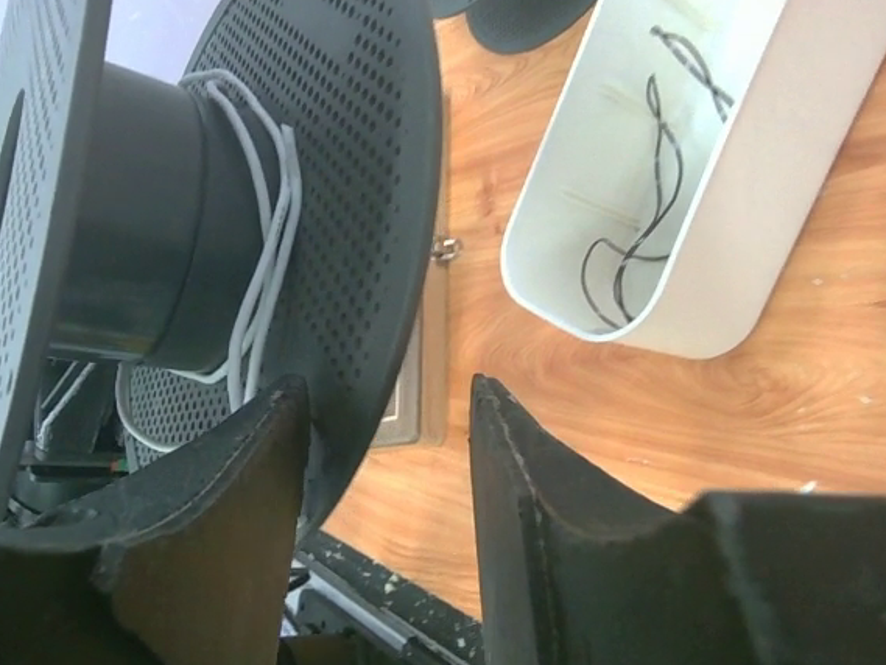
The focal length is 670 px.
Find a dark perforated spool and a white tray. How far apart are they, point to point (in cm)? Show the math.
Dark perforated spool: at (319, 31), depth ≈ 16.6 cm
White tray: at (787, 8), depth ≈ 24.0 cm
Offset in the image plane ≈ 16.5 cm
Depth offset = 24.0 - 16.6 = 7.4 cm
Total distance = √(offset in the image plane² + depth offset²) = √(16.5² + 7.4²) = 18.1 cm
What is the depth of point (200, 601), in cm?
7.7
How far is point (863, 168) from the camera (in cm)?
28.2
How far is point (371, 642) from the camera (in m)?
0.488
